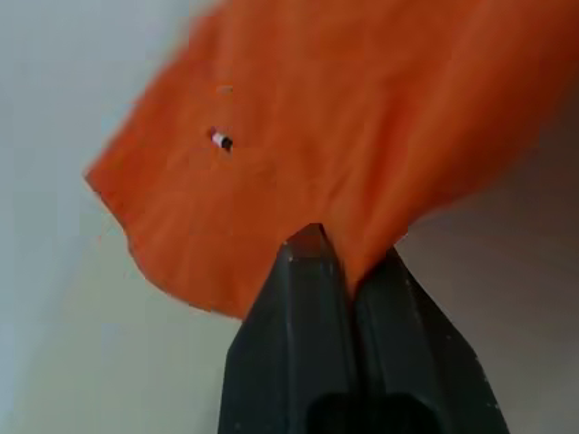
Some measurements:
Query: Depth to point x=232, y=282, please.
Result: 5.3 in
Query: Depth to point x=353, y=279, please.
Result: 2.9 in
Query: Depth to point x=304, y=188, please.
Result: 4.6 in
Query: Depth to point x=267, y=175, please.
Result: 5.0 in
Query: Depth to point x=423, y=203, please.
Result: 3.1 in
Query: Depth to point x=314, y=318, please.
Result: 2.6 in
